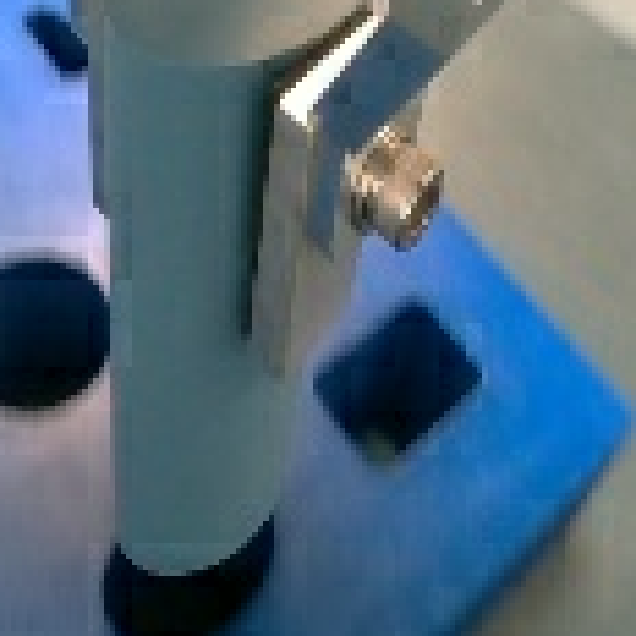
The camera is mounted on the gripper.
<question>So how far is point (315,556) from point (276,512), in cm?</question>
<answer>1.2 cm</answer>
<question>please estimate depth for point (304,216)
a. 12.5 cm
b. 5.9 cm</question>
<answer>a.</answer>
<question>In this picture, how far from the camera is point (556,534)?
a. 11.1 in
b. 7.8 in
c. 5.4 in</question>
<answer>a.</answer>
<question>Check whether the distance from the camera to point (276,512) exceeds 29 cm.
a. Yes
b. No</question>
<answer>b.</answer>
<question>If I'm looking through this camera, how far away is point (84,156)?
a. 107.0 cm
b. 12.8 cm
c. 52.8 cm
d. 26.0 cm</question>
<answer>d.</answer>
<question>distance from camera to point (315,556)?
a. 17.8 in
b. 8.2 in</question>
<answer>b.</answer>
